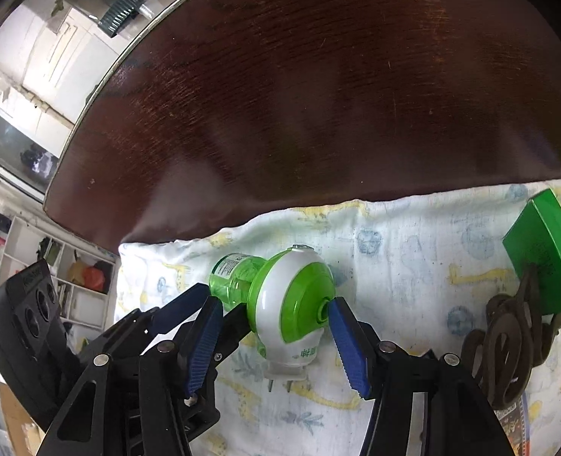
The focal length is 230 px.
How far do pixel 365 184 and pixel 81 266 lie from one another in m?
2.351

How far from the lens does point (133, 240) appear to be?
252mm

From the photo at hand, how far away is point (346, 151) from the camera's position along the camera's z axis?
0.111 m

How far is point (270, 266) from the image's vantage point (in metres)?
0.117

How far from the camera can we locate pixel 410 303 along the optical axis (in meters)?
0.123

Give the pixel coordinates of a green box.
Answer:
(541, 252)

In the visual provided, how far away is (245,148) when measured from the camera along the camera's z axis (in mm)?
116

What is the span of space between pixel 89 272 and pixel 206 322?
2309 mm

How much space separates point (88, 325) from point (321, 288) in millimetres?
2349

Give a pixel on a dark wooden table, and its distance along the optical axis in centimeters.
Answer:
(315,116), 9.4 centimeters

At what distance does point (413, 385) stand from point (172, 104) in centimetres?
15.4

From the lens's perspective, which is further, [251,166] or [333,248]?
[333,248]

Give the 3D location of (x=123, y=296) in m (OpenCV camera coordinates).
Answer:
(-0.236, 0.100, 0.280)

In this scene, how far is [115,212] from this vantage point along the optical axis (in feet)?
0.620

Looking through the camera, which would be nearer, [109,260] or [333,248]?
[333,248]

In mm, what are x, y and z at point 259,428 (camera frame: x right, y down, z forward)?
(-15, 150, 126)

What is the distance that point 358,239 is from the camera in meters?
0.155

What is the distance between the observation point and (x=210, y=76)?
79mm

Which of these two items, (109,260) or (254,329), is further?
(109,260)
